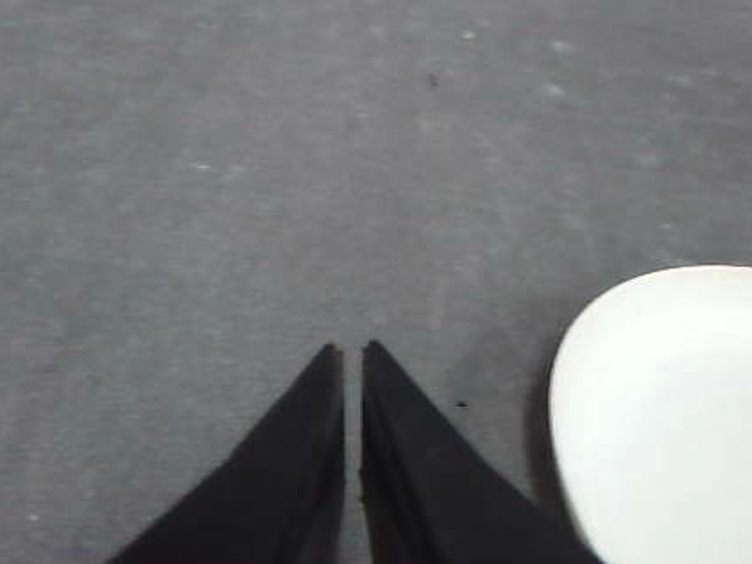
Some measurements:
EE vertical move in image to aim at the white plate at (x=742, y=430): down
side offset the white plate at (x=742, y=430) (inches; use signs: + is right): 5.3
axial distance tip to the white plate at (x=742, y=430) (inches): 5.1
